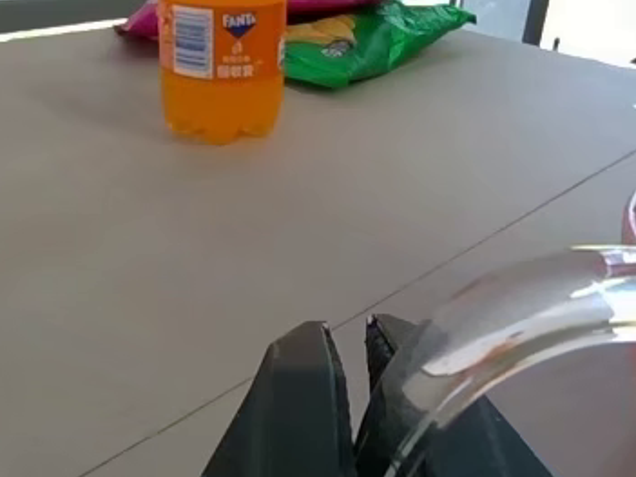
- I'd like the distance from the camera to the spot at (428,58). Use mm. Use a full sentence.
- The spot at (428,58) sits 555 mm from the camera.
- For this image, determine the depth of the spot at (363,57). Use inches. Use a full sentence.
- The spot at (363,57) has a depth from the camera of 18.8 in.
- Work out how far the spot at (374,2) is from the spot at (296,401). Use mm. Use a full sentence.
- As the crow flies, the spot at (374,2) to the spot at (296,401) is 483 mm.
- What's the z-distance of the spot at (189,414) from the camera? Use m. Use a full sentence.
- Measured from the camera, the spot at (189,414) is 0.181 m away.
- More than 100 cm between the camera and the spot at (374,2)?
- nope
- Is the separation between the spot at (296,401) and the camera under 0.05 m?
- nope
